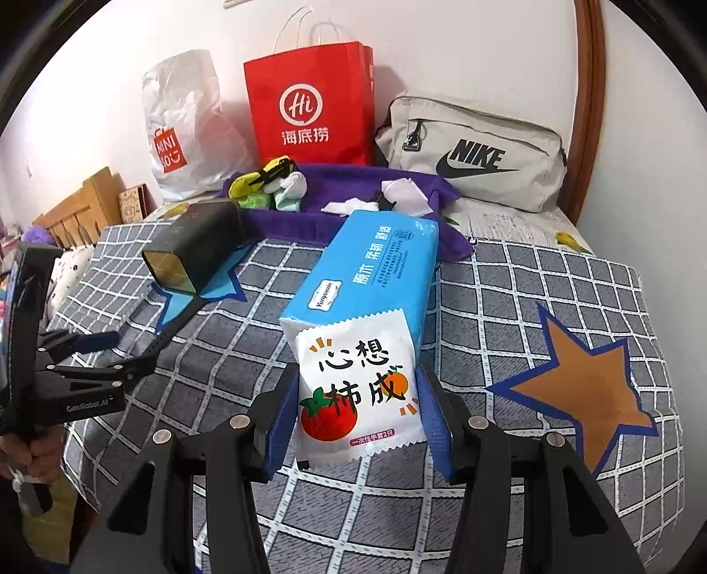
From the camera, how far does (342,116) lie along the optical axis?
0.402 meters

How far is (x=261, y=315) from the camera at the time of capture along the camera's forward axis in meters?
0.243

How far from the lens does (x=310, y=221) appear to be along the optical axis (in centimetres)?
30.2

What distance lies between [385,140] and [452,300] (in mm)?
361

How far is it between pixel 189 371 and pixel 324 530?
16.6 cm

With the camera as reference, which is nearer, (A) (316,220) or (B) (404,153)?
(A) (316,220)

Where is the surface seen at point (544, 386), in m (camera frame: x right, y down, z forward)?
(0.146, 0.068, 0.170)

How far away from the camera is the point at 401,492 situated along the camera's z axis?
12.6 centimetres

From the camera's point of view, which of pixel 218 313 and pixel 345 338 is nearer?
pixel 345 338

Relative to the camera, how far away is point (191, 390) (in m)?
0.183

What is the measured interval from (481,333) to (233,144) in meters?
0.554

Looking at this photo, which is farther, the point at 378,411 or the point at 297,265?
the point at 297,265

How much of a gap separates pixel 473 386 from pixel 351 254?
0.438 ft

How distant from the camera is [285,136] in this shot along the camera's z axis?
0.445 m

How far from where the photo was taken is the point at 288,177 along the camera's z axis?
0.371 metres

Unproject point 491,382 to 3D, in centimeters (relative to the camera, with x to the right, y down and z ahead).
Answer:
(9.8, 6.0, 17.8)

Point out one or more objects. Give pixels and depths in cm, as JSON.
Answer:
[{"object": "grey Nike pouch", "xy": [472, 151], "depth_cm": 37.3}, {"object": "white plastic bag", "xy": [186, 127], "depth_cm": 35.6}, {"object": "purple cloth", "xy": [335, 194], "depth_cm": 42.0}, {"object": "blue tissue pack", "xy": [366, 273], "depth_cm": 18.8}, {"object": "white sachet", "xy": [359, 387], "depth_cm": 10.6}, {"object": "red paper bag", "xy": [310, 109], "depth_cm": 39.8}]

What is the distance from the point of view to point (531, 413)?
155mm
